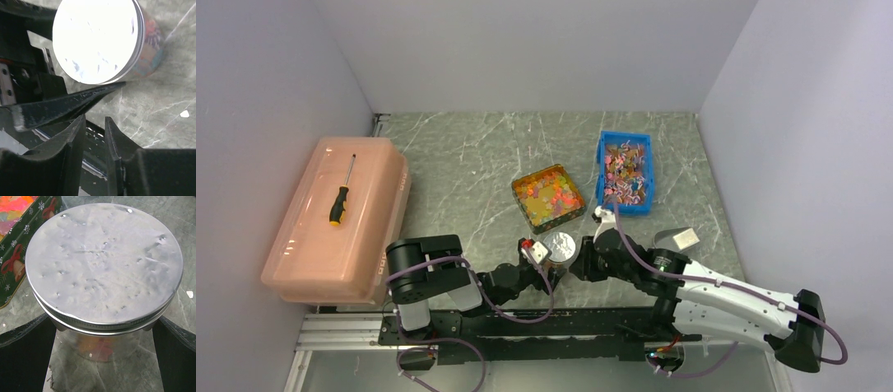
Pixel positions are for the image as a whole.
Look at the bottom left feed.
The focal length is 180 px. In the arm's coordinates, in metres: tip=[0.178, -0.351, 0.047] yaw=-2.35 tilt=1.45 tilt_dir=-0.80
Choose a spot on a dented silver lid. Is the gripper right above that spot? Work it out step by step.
Dented silver lid: at (103, 265)
Where the gripper would land: (105, 315)
Error right in the picture ≈ -0.006 m
Error up in the picture ≈ -0.003 m
Picture right, in the arm's axes = (cos(yaw), sin(yaw)) = (cos(-2.35), sin(-2.35)) = (-0.703, -0.711)
Picture up, in the arm's axes = (-sin(yaw), cos(yaw)) = (0.711, -0.703)
Move = error right × picture right + error up × picture up = -0.006 × (-0.703, -0.711) + (-0.003) × (0.711, -0.703) = (0.002, 0.006) m
Goal = tip + move = (0.178, -0.351) + (0.002, 0.006) = (0.180, -0.345) m
Length of the move = √(0.002² + 0.006²) = 0.006 m
Lined up (within 0.02 m)? 0.006 < 0.02, so yes
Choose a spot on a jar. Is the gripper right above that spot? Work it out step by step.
Jar: at (103, 344)
Where the gripper would land: (105, 315)
Error right in the picture ≈ -0.003 m
Error up in the picture ≈ -0.034 m
Picture right, in the arm's axes = (cos(yaw), sin(yaw)) = (cos(-2.35), sin(-2.35)) = (-0.703, -0.711)
Picture up, in the arm's axes = (-sin(yaw), cos(yaw)) = (0.711, -0.703)
Move = error right × picture right + error up × picture up = -0.003 × (-0.703, -0.711) + (-0.034) × (0.711, -0.703) = (-0.022, 0.026) m
Goal = tip + move = (0.178, -0.351) + (-0.022, 0.026) = (0.156, -0.325) m
Length of the move = √((-0.022)² + 0.026²) = 0.034 m
Lined up (within 0.02 m)? 0.034 ≥ 0.02, so no
